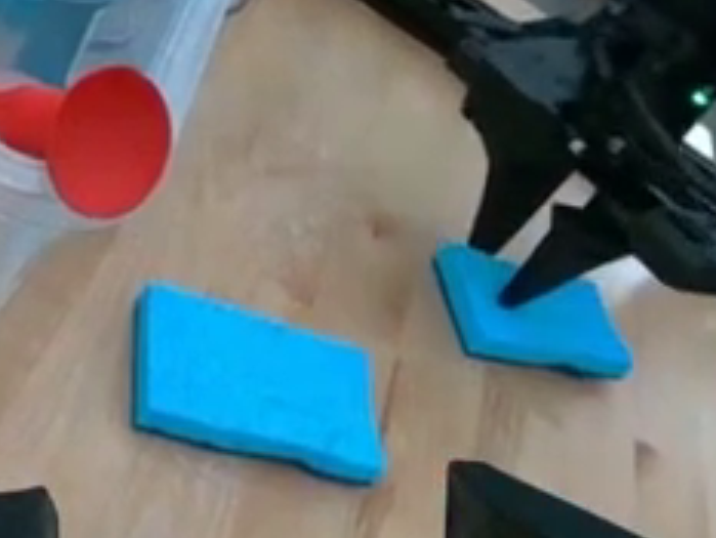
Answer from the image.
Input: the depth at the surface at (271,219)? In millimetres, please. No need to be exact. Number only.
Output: 486
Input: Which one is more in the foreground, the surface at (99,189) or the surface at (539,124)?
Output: surface at (99,189)
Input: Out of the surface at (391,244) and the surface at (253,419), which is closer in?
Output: surface at (253,419)
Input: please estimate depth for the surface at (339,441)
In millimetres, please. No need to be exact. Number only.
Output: 395
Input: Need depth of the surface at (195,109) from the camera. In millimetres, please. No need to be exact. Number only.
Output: 509
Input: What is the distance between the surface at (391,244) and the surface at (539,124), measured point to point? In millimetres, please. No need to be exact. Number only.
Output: 103
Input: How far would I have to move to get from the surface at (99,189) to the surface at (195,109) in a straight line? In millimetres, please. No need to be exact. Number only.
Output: 324
